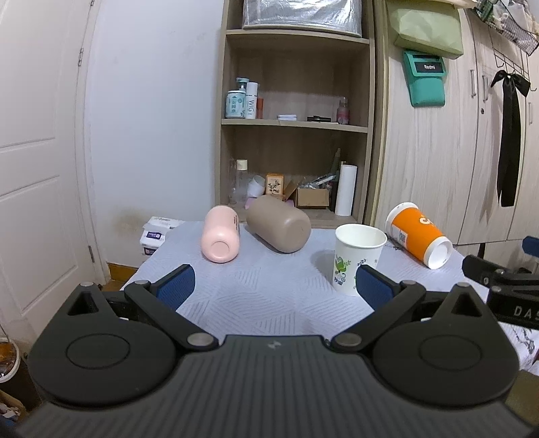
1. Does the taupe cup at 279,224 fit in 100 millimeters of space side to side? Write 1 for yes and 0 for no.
1
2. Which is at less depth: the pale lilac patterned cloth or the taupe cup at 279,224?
pale lilac patterned cloth
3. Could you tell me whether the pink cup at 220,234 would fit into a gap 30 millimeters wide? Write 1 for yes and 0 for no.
0
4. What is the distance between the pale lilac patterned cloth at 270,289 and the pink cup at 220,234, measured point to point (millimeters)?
105
